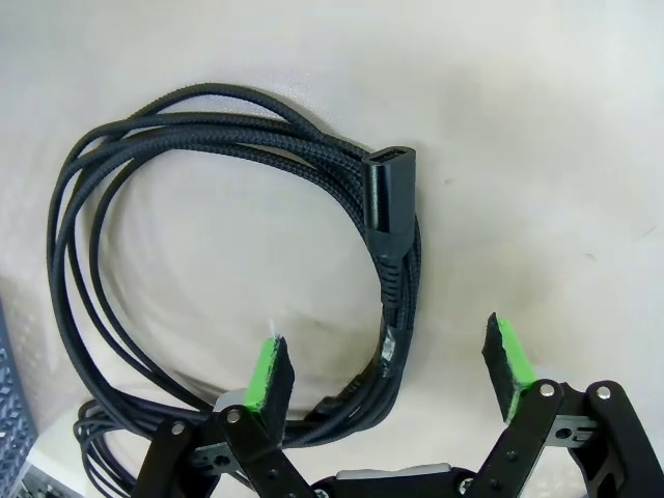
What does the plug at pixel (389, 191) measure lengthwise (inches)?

~1.3 in

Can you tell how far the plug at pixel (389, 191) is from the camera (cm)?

~10.3 cm

